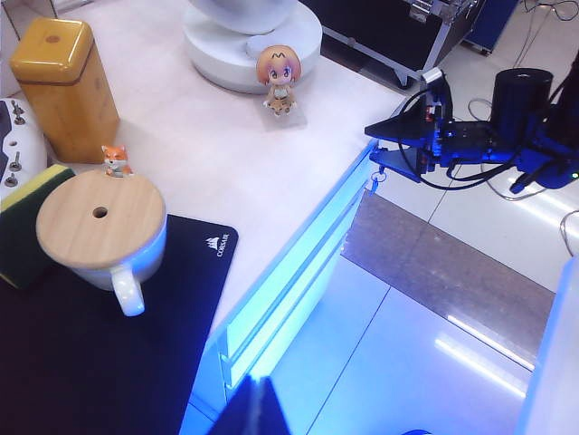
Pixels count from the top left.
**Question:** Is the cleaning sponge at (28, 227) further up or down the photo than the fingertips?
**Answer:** up

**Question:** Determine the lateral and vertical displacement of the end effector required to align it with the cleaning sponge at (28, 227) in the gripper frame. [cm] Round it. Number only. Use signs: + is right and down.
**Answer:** (-24, 11)

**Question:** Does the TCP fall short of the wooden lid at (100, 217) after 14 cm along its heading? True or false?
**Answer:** true

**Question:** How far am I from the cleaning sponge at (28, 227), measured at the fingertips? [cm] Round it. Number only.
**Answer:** 36

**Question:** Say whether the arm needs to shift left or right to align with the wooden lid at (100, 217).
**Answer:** left

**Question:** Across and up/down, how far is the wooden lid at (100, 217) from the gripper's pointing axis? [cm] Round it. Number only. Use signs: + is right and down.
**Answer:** (-17, 10)

